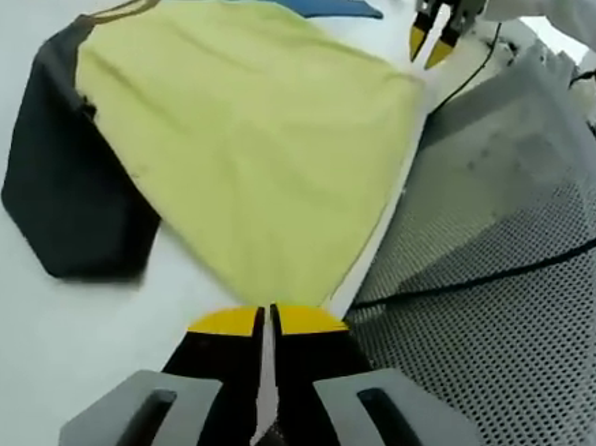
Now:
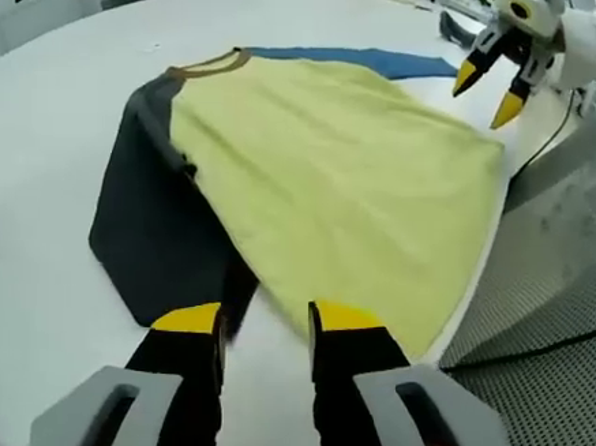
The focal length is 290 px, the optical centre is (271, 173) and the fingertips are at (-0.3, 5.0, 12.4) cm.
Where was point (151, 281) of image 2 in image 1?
[59, 230]
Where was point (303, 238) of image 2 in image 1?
[204, 170]
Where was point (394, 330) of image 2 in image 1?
[304, 264]
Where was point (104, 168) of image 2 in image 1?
[14, 122]
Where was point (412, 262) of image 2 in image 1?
[320, 193]
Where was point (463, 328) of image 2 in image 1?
[379, 261]
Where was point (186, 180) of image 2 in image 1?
[86, 121]
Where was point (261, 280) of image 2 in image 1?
[164, 216]
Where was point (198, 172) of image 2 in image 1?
[98, 112]
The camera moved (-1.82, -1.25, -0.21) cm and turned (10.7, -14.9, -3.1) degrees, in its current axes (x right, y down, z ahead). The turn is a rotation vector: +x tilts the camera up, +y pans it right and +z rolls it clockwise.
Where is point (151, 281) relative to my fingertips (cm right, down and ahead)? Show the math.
In image 1: (59, 230)
Lens distortion: too large to triangulate
Depth ~ 17.0 cm
Right of the camera ~ -7.9 cm
Down from the camera ~ 7.1 cm
From the fingertips = (right, down, depth) - fingertips = (-7.9, 7.1, 17.0) - (-0.3, 5.0, 12.4) = (-7.6, 2.1, 4.6) cm
Would the fingertips close on that exact spot? no
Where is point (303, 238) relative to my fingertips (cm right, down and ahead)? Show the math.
In image 1: (204, 170)
Lens distortion: too large to triangulate
Depth ~ 20.7 cm
Right of the camera = (x - centre x) * depth / focal length = (303 - 271) * 20.7 / 290 = 2.3 cm
Down from the camera = (y - centre y) * depth / focal length = (238 - 173) * 20.7 / 290 = 4.6 cm
From the fingertips = (right, down, depth) - fingertips = (2.3, 4.6, 20.7) - (-0.3, 5.0, 12.4) = (2.6, -0.4, 8.3) cm
Would the fingertips close on that exact spot? no
